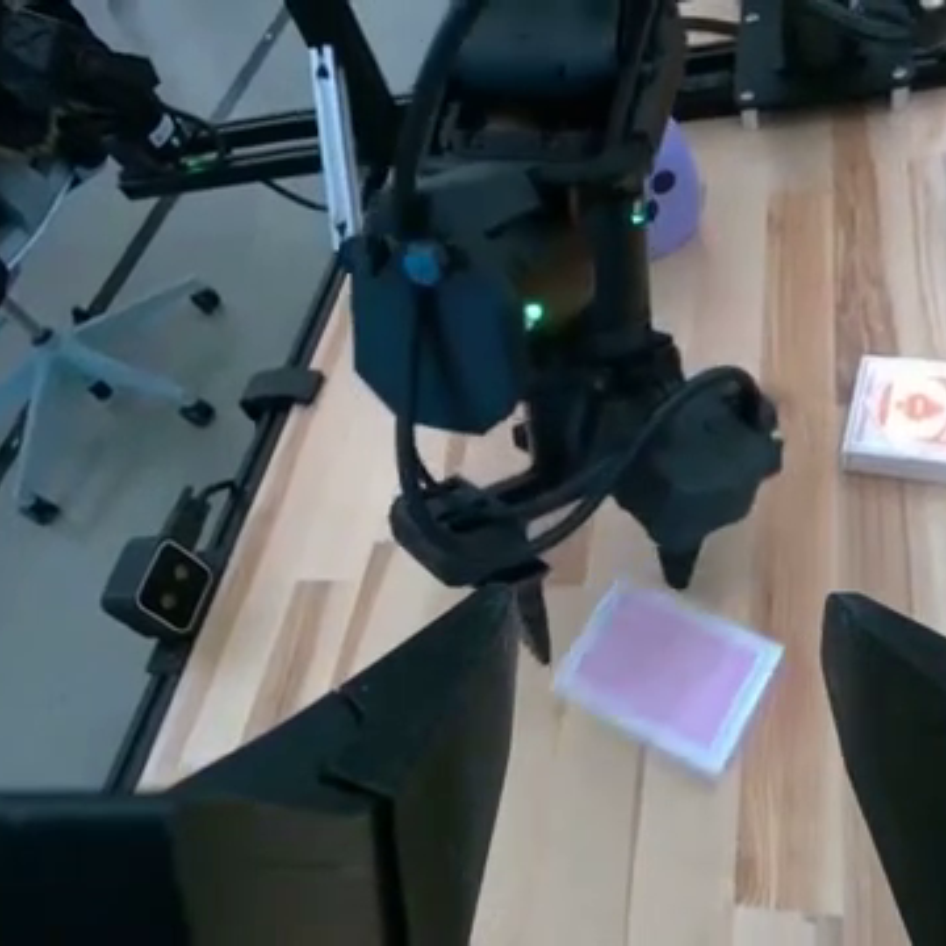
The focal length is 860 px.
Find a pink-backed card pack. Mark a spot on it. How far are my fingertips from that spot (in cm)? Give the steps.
Where the fingertips would meet: pixel (674, 622), depth ≈ 10.9 cm
Pink-backed card pack: pixel (663, 671), depth ≈ 41.1 cm
Ahead = object depth − fingertip depth = 41.1 − 10.9 = 30.2 cm
Right of the fingertips ≈ 2.4 cm
Down from the fingertips ≈ 7.5 cm
Total distance = √(ahead² + right² + down²) = √(30.2² + 2.4² + 7.5²) = 31.2 cm
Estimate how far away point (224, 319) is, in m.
2.098
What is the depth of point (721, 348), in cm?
53.0
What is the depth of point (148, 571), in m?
0.472
